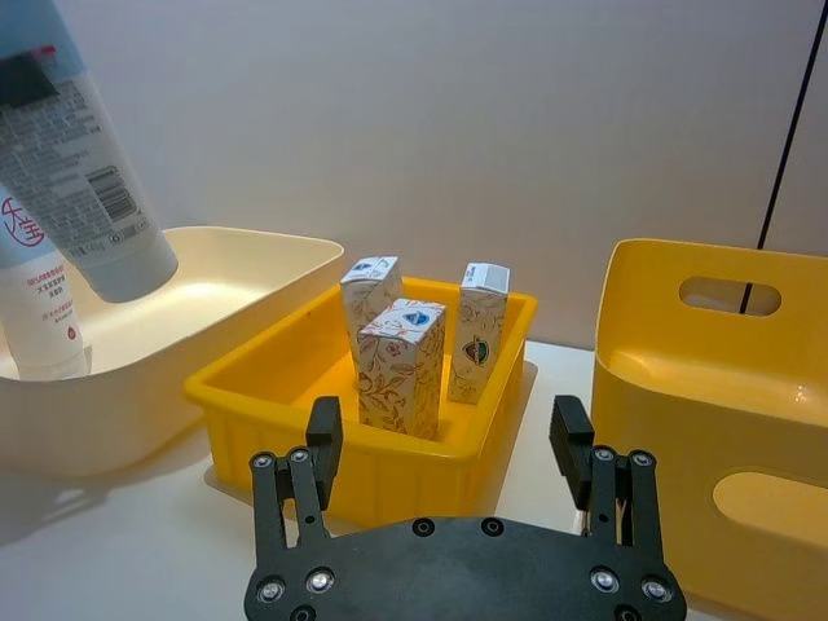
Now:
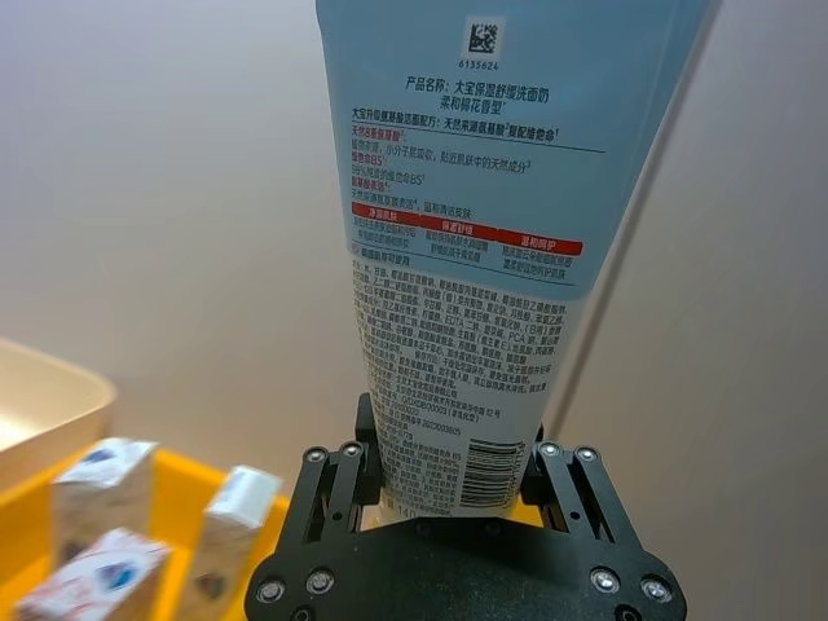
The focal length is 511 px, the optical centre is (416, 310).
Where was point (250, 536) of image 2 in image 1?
[499, 303]
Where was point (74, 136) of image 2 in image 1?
[257, 31]
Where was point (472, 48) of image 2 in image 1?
out of view
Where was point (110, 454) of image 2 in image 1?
[370, 264]
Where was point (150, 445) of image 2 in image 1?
[395, 258]
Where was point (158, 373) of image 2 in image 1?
[374, 223]
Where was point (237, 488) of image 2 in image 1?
[476, 273]
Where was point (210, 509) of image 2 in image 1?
[462, 285]
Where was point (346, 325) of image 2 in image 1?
[533, 128]
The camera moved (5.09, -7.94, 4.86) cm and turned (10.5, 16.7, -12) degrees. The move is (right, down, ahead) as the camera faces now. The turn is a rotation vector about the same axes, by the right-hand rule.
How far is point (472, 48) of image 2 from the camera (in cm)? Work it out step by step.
In image 1: out of view, so can't triangulate
Depth ≈ 8.7 cm
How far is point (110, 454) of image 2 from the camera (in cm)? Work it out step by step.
In image 1: (370, 264)
Lens distortion: small
Corrected for the turn = (370, 264) rotated by (-10.5, -16.7, 12) degrees = (214, 332)
Parallax in y = 332 - 454 = -122 px
Pixels from centre = 332 - 310 = 22 px
Depth = (focal length × move down - pixels from centre × move ahead) / parallax = (511 × (-7.94) - 22 × 4.86) / (-122) = (-4057.34 - 106.92) / (-122) = -4164.26 / (-122) = 34.1 cm
